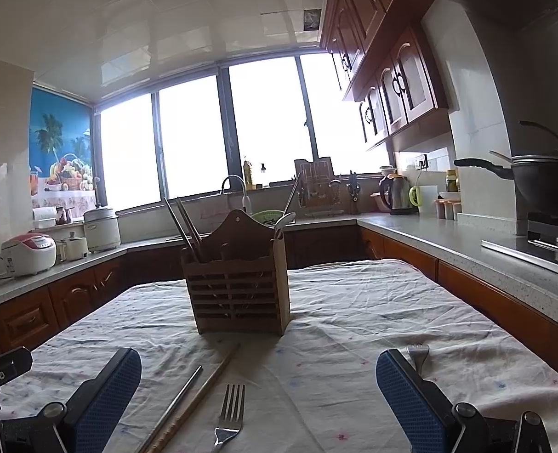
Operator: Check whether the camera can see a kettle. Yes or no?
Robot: yes
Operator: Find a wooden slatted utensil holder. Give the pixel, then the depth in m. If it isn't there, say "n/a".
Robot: (238,285), 0.39 m
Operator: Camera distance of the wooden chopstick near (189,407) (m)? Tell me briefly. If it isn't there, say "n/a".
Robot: Roughly 0.22 m from the viewpoint.
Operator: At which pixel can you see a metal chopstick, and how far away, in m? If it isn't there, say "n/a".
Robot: (155,430), 0.19 m
